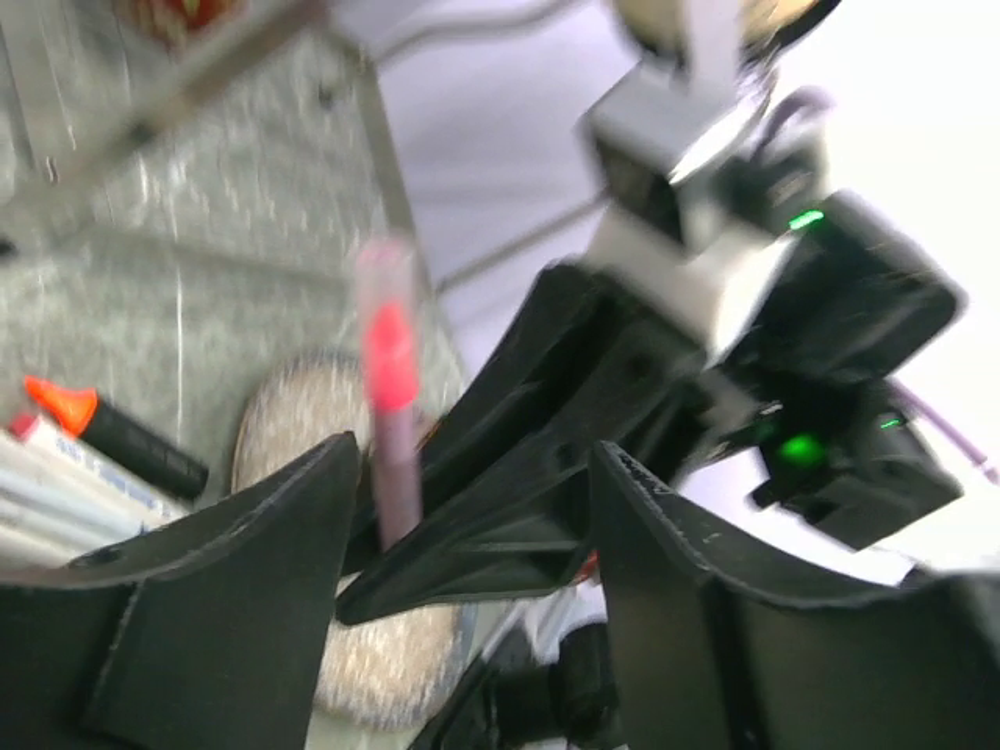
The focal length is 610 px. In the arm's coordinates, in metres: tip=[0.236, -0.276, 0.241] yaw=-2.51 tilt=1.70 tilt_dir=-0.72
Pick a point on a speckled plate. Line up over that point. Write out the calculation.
Speckled plate: at (310, 399)
Going straight down, the gripper lands at: (402, 482)
Error right in the image ~ 0.083 m, after correcting for the viewing angle (in raw pixels, the point is left of the landing spot)
Error up in the image ~ 0.243 m
Image right, in the arm's axes = (cos(yaw), sin(yaw)) = (cos(-2.51), sin(-2.51)) = (-0.807, -0.590)
Image up, in the arm's axes = (-sin(yaw), cos(yaw)) = (0.590, -0.807)
Move = error right * image right + error up * image up = 0.083 * (-0.807, -0.590) + 0.243 * (0.590, -0.807) = (0.076, -0.245) m
Goal = tip + move = (0.236, -0.276) + (0.076, -0.245) = (0.312, -0.521) m
Length of the move = sqrt(0.076**2 + (-0.245)**2) = 0.257 m
Lined up to begin with (within 0.02 m)? 0.257 >= 0.02, so no
